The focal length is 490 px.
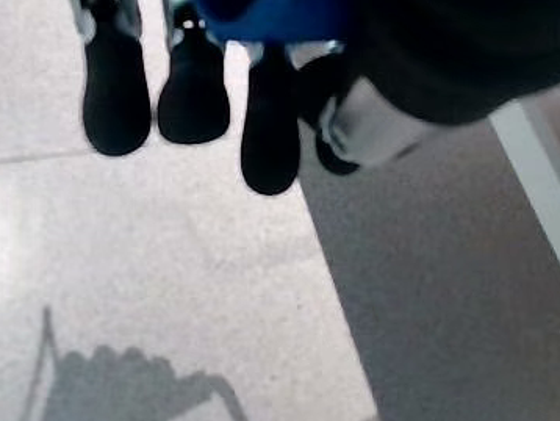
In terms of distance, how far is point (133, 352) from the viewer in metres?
0.373

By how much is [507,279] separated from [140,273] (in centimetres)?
41.5

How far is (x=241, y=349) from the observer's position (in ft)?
1.352

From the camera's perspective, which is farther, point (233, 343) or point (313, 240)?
point (313, 240)

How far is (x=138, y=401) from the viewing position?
1.184 ft

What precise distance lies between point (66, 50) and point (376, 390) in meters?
0.426

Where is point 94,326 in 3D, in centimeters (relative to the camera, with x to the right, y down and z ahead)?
(-14.1, 8.7, 36.7)

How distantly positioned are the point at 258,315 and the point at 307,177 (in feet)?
0.518

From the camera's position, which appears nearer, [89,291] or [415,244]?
[89,291]

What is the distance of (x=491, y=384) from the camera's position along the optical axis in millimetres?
510

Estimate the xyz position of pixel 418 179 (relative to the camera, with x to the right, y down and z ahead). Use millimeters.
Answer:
(160, -38, 578)

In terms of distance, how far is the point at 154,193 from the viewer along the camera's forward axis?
1.416ft

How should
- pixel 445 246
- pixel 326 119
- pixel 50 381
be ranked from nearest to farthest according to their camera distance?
pixel 326 119, pixel 50 381, pixel 445 246

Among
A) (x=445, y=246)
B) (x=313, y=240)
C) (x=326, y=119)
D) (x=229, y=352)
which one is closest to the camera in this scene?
(x=326, y=119)

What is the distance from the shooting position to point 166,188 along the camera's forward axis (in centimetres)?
43.8

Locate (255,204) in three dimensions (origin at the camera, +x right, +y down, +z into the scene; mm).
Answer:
(-25, -7, 473)

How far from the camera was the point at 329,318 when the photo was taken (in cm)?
45.9

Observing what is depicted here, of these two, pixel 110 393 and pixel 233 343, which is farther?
pixel 233 343

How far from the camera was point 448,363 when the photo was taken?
49.7cm

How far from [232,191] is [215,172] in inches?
0.97

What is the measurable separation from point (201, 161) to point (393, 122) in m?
0.389

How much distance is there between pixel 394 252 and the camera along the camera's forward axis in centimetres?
52.3
